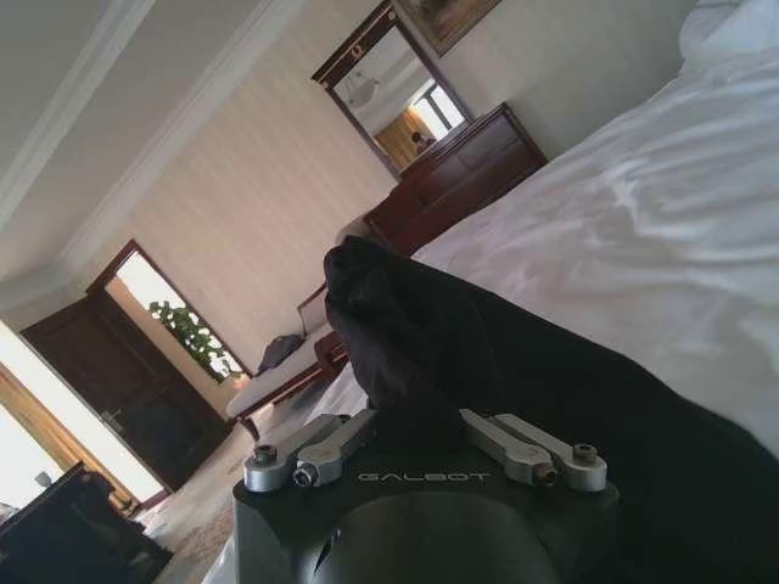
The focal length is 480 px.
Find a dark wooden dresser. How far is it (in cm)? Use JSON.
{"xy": [475, 167], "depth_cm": 298.4}
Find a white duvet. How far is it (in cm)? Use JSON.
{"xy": [639, 242], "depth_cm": 56.4}
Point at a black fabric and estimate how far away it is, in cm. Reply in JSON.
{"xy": [285, 346], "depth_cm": 383.3}
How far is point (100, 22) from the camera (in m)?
2.635
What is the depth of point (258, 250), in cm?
412.5
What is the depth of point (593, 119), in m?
3.110
